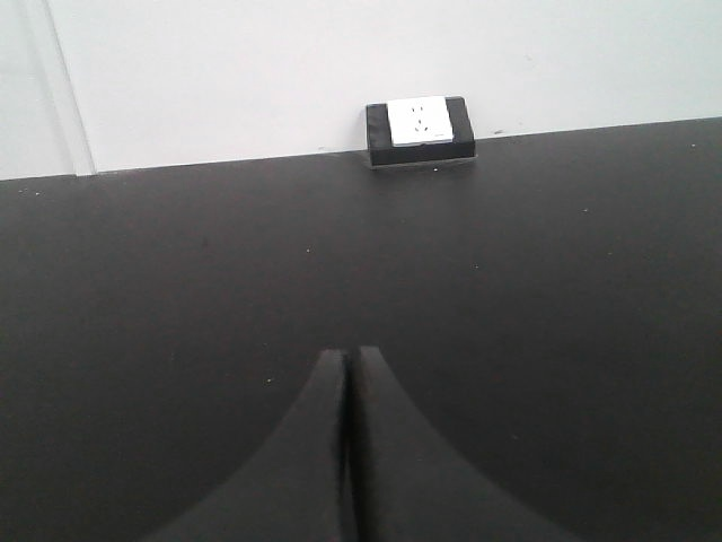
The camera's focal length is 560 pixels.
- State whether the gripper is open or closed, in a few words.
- Closed, or very nearly so.
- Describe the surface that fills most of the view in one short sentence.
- It is a dark, nearly black flat surface with a few small specks on it.
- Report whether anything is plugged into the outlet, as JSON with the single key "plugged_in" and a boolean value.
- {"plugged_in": false}
- Can you tell how far the socket at [420, 131] is from the camera? [millimetres]
- 775 mm
- Need depth of the spot at pixel [509, 264] from the camera. [millimetres]
- 488 mm
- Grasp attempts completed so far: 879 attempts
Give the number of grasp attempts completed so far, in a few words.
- 879 attempts
